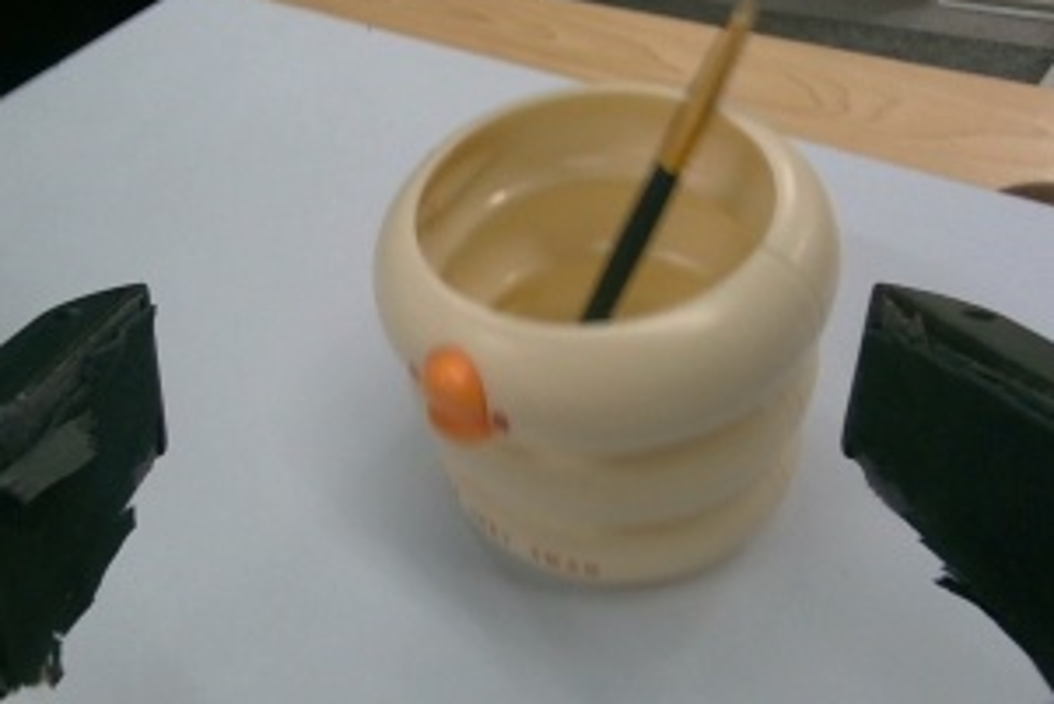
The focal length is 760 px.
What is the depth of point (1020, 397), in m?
0.069
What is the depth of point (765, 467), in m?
0.176
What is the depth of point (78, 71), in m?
0.510
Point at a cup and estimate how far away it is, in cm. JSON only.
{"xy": [614, 425], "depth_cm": 14.6}
